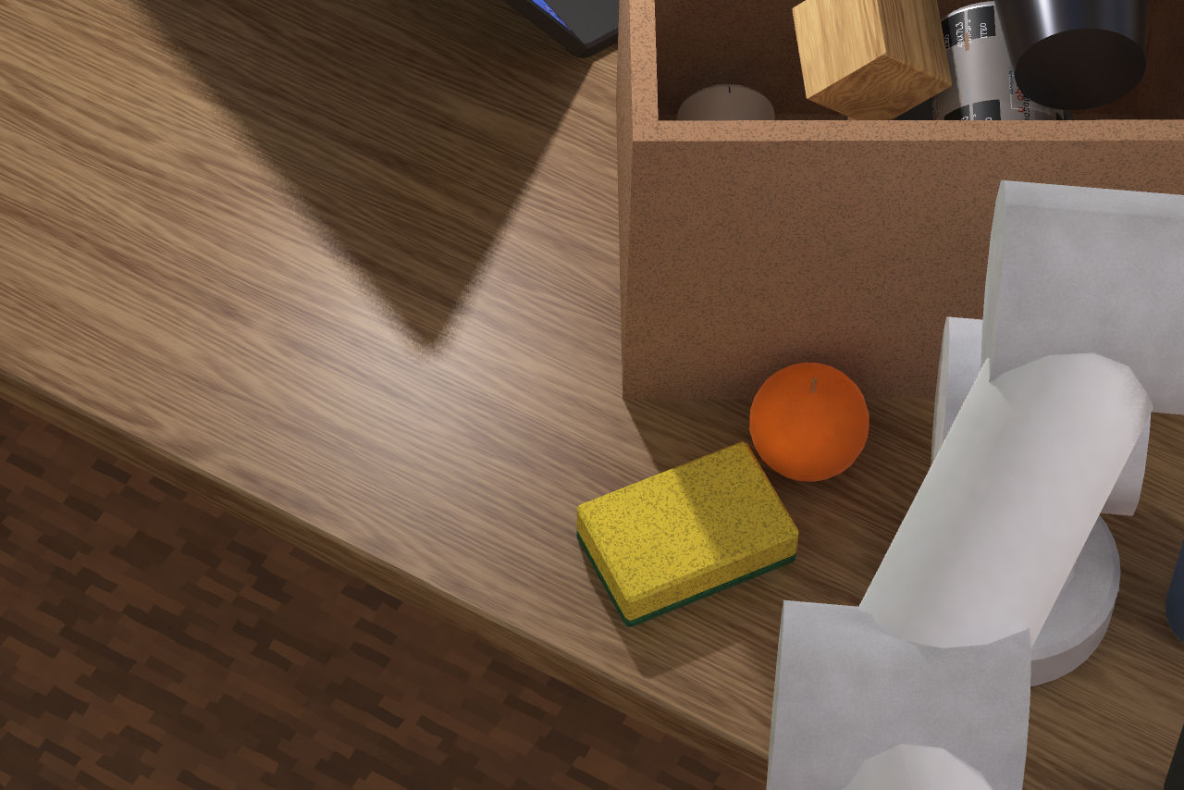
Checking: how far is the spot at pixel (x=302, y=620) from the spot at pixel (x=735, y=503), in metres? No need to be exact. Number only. 0.8
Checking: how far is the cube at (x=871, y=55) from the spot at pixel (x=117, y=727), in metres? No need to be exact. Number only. 0.9
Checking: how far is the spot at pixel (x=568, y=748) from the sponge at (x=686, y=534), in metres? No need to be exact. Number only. 0.7
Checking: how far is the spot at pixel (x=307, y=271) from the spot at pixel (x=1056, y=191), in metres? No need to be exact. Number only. 0.6
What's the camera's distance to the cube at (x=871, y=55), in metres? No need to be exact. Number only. 1.7
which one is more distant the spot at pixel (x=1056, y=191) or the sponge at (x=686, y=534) sponge at (x=686, y=534)
